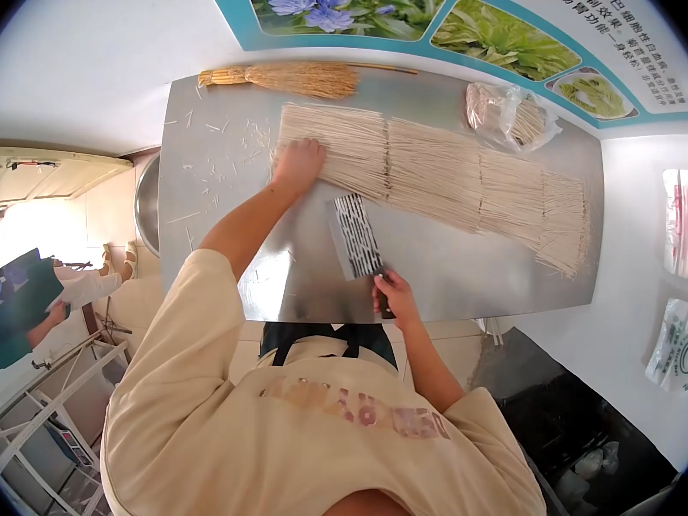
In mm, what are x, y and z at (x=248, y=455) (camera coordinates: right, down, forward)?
(-76, 160, 160)

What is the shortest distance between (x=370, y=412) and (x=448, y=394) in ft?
0.748

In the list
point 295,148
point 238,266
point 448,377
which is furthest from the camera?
point 295,148

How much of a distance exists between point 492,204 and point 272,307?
650 millimetres

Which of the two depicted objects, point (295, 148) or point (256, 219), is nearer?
point (256, 219)

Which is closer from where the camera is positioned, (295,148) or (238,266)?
(238,266)

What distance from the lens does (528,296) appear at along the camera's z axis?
115.5 cm

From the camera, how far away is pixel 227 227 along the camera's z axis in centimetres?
35.0

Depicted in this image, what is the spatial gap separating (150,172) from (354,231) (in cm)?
125.3

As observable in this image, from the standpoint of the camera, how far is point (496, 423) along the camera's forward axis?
0.298 m

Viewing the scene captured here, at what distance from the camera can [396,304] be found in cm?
55.3

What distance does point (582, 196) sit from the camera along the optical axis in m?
0.645

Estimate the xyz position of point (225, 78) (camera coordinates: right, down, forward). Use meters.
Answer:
(-0.297, -0.459, 0.510)

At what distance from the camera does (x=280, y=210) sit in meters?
0.458

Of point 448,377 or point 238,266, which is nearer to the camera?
point 238,266

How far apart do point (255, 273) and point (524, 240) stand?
781 millimetres

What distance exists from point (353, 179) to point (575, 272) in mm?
894

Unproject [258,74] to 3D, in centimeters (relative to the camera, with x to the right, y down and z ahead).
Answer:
(-20.7, -45.2, 50.8)

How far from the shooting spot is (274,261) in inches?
25.47

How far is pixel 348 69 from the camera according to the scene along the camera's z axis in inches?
20.46

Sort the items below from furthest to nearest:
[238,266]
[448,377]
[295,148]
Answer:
[295,148] > [448,377] > [238,266]

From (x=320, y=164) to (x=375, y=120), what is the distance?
7.81 inches

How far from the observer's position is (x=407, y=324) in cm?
53.1
